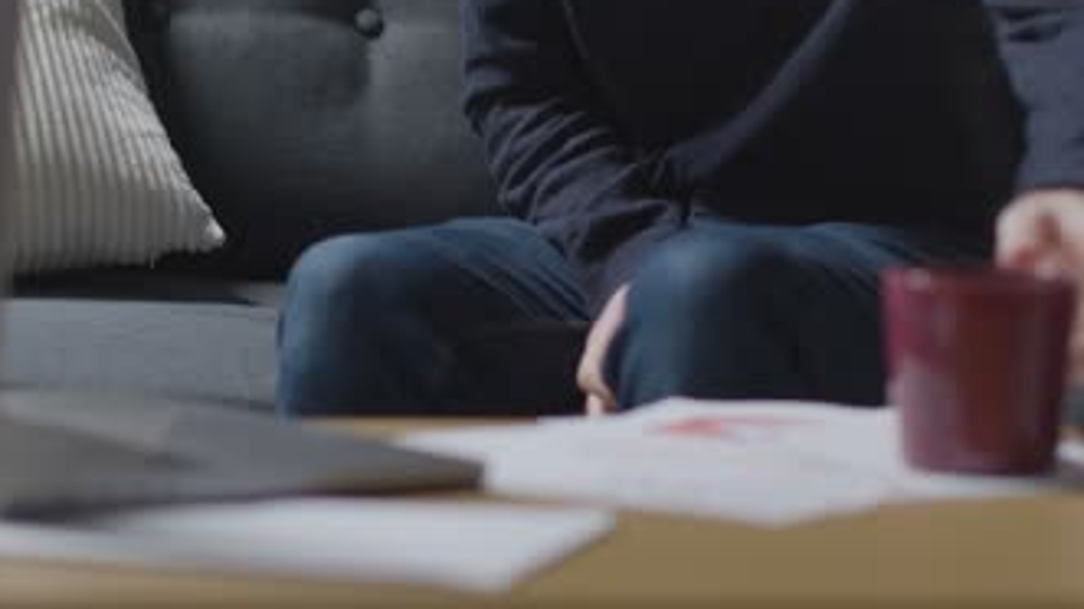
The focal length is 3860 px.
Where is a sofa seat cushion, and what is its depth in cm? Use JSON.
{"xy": [139, 348], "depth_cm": 293.7}
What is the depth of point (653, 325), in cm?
243.6
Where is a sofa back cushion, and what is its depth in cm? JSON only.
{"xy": [296, 4], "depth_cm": 343.8}
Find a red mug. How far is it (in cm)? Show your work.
Location: (977, 365)
Edge pixels: (957, 266), (1000, 473)
Size in the image = sqrt((1000 - 957)**2 + (473 - 266)**2) = 211 px
Actual size ~ 10.6 cm
Distance from the camera = focal length * actual size / size in the image = 3860 * 10.6 / 211 = 193.9 cm
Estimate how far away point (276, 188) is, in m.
3.38
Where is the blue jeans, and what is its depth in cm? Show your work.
Location: (542, 322)
Edge pixels: (280, 335), (980, 250)
Size in the image = sqrt((980 - 280)**2 + (335 - 250)**2) = 705 px
Actual size ~ 47.1 cm
Distance from the camera = focal length * actual size / size in the image = 3860 * 47.1 / 705 = 257.9 cm
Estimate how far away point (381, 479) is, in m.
1.92
